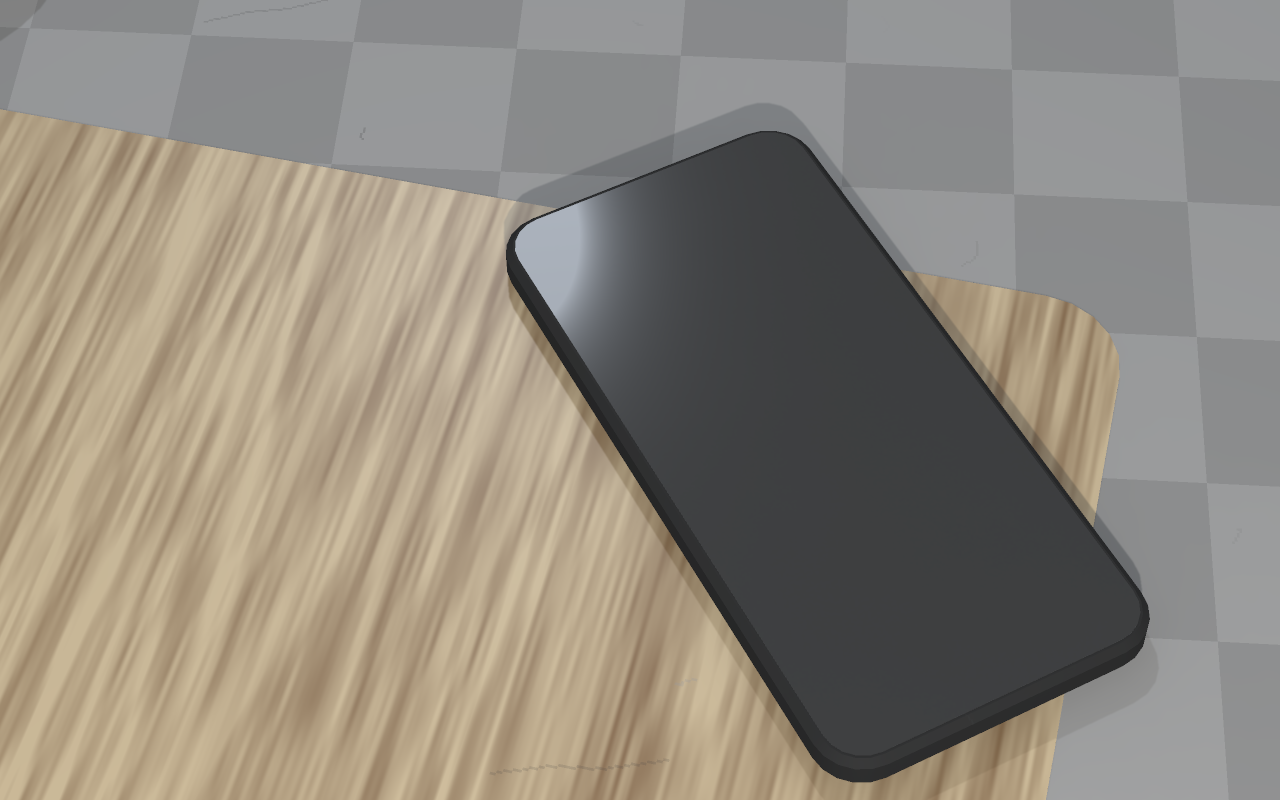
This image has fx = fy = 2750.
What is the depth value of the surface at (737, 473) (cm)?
about 54.5 centimetres
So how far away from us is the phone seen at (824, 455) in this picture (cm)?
about 54.7 centimetres
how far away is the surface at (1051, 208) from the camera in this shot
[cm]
about 59.7 centimetres
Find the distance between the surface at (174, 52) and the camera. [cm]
about 62.7 centimetres
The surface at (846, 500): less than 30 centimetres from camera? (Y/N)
N
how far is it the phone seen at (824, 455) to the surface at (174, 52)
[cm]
about 18.7 centimetres
